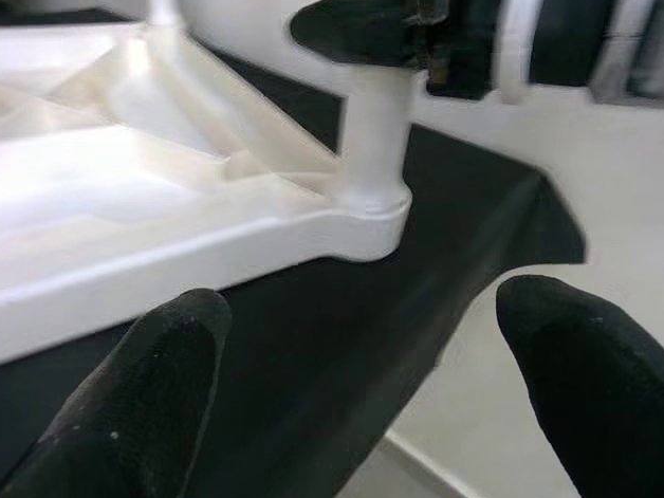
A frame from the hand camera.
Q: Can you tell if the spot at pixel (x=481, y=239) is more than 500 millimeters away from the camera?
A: No
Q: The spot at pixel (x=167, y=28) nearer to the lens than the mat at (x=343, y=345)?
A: No
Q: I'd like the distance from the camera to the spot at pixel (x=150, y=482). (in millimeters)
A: 59
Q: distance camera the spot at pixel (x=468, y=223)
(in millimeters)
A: 363
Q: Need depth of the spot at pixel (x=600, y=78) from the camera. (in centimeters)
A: 16
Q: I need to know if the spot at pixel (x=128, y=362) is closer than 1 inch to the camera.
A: No
